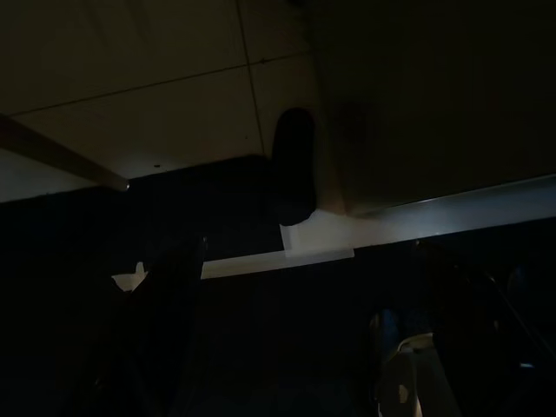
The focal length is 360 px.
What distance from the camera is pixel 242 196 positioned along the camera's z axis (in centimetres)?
63.2

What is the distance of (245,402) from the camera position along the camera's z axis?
2.042ft

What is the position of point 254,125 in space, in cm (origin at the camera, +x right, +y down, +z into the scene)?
(-4.9, -14.8, 63.5)

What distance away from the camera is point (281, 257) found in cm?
62.8

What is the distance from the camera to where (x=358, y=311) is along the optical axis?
2.037 feet

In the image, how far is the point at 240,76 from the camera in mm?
636

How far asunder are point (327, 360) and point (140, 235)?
1.316 ft

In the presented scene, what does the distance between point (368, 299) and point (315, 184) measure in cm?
22.3

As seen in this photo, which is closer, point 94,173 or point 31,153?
point 31,153

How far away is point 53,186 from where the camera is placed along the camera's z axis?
2.104ft

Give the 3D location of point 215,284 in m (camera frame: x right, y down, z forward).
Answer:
(-0.118, 0.137, 0.629)

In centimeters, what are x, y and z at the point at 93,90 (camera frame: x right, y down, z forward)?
(-34.6, -21.4, 64.3)

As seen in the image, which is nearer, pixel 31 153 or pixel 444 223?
pixel 31 153

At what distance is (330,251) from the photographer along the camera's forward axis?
2.054 ft

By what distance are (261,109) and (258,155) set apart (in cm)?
8.3

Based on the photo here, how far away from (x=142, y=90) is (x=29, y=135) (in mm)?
243

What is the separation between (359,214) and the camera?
24.44 inches

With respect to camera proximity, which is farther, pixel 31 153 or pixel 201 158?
pixel 201 158

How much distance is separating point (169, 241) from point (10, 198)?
30.6 cm

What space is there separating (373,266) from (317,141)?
0.243 metres

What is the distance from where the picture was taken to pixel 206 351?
0.627 metres
